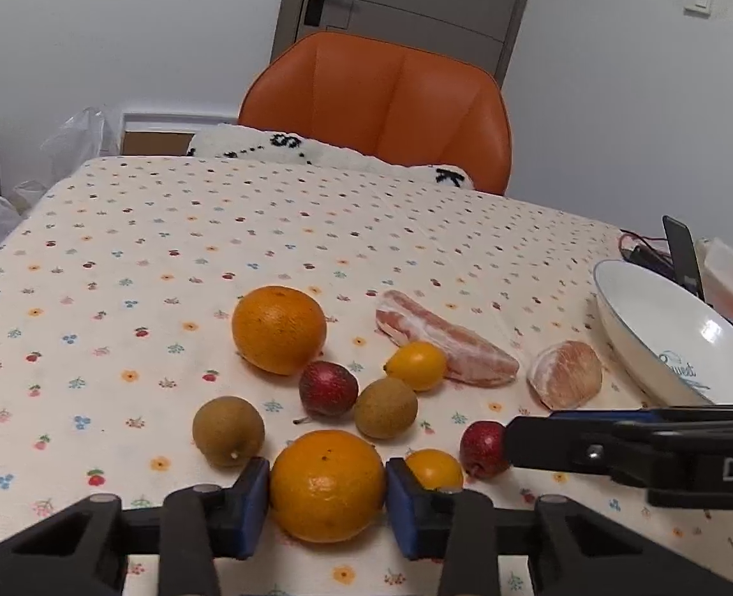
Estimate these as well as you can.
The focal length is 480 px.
1. What depth does the camera see pixel x=372, y=14 at?
(1) 2.959 metres (2) 1.459 metres
2
2. What depth does the camera see pixel x=431, y=249 at?
(1) 0.220 metres (2) 0.378 metres
2
3. What depth does the camera see pixel x=487, y=275 at?
(1) 0.540 metres (2) 0.804 metres (3) 0.362 metres (4) 1.199 metres
3
4. What depth does the camera see pixel x=37, y=80 at?
(1) 2.006 metres (2) 3.286 metres (3) 1.224 metres (4) 0.747 metres
3
5. What depth does the camera see pixel x=207, y=28 at?
(1) 0.800 metres (2) 1.346 metres (3) 2.264 metres (4) 3.807 metres
2
6. What depth does the camera see pixel x=562, y=575 at?
(1) 0.032 metres (2) 0.063 metres (3) 0.016 metres (4) 0.124 metres
2
